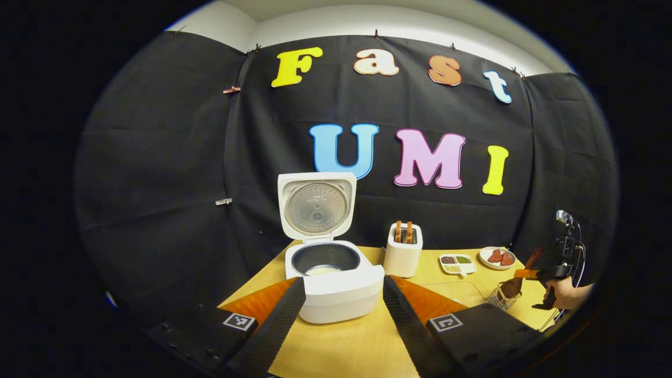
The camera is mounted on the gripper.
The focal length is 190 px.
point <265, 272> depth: 616mm
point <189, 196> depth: 691mm
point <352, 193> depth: 583mm
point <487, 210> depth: 745mm
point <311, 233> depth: 605mm
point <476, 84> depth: 629mm
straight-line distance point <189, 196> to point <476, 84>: 1644mm
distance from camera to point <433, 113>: 734mm
